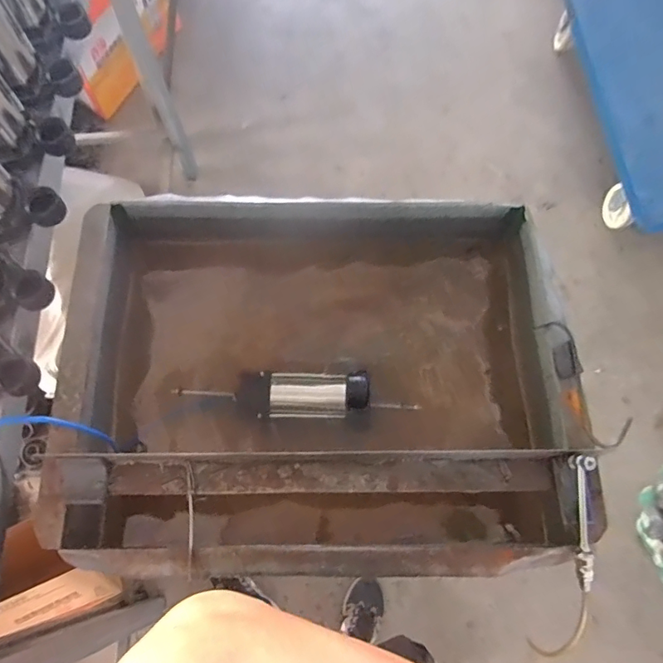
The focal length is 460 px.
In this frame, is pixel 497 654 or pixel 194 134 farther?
pixel 194 134

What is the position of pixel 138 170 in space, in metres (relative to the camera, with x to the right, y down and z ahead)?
(-0.659, -0.529, 1.636)

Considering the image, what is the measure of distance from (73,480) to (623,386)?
5.012 ft

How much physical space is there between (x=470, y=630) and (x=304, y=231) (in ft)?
3.750

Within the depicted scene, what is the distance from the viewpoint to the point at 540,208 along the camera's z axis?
5.989 ft

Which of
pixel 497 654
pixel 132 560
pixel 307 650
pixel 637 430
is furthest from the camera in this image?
pixel 637 430

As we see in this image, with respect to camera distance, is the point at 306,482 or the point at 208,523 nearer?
the point at 306,482

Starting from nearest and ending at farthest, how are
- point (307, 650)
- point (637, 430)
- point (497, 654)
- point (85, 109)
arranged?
point (307, 650)
point (497, 654)
point (637, 430)
point (85, 109)

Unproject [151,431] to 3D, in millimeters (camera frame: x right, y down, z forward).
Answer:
(-335, 190, 827)

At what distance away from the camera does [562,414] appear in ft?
2.220

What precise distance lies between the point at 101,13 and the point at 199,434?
158.3cm

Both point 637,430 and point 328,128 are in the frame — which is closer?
point 637,430

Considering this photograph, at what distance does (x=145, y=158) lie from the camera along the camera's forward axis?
63.31 inches

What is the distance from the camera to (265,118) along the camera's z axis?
1.844 m

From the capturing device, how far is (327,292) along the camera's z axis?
0.859 metres

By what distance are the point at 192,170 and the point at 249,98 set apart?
0.364 metres

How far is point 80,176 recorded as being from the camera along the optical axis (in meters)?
1.499

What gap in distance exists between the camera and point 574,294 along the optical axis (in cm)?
164.8

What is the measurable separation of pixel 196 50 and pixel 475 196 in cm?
117.8

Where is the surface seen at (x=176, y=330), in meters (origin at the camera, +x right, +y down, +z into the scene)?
(-0.295, 0.004, 0.874)

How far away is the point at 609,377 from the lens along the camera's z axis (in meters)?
1.494

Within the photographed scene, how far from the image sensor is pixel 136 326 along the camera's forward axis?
0.897 m

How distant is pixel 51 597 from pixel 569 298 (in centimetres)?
176.2
